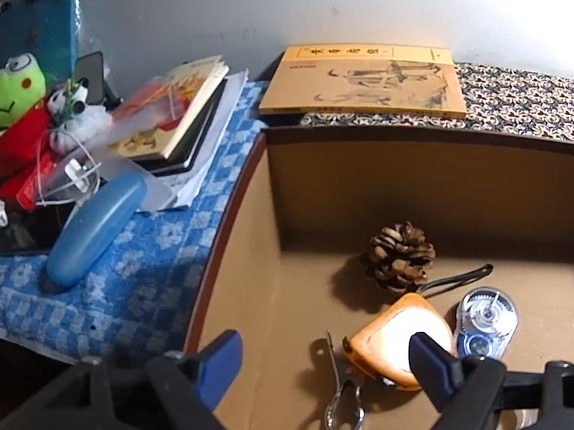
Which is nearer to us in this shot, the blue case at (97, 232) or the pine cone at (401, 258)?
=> The pine cone, I think.
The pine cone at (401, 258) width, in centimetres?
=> Probably around 4.9 cm.
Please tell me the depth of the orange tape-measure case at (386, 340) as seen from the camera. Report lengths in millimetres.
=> It's roughly 224 mm from the lens.
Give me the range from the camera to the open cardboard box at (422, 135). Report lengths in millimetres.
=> Approximately 237 mm.
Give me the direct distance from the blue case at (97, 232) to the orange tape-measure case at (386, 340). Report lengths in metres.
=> 0.294 m or so.
